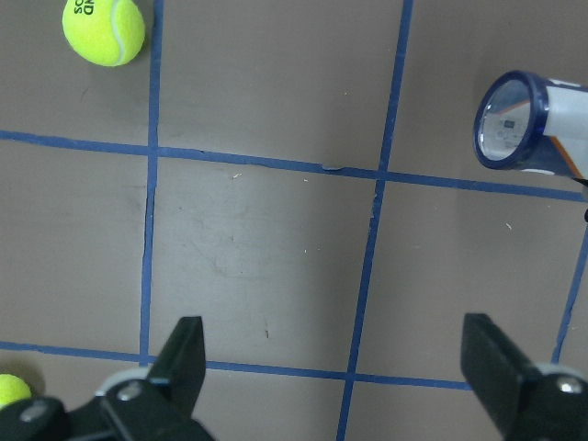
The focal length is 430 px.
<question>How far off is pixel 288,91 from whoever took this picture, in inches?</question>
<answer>17.1 inches.</answer>
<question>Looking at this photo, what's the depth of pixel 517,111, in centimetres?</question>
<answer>34.2 centimetres.</answer>
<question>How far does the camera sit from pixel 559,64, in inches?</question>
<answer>17.2 inches.</answer>
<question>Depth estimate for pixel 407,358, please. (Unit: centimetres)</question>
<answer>50.1 centimetres.</answer>
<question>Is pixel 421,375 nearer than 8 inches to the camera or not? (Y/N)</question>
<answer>N.</answer>
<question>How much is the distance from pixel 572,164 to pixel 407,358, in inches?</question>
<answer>11.3 inches.</answer>
